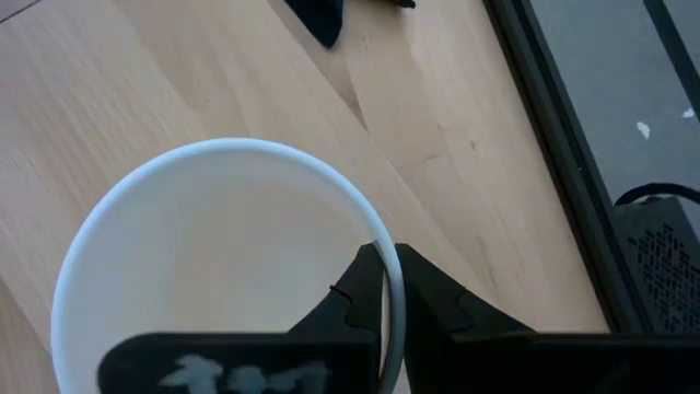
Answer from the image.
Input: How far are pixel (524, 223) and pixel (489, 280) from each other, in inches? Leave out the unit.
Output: 1.8
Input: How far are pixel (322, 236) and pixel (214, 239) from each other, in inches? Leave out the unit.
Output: 1.4
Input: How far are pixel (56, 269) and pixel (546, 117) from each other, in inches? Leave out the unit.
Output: 11.8
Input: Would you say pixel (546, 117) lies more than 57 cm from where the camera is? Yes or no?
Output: No
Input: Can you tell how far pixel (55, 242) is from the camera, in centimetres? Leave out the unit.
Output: 18.0
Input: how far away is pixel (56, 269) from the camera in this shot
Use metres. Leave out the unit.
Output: 0.178
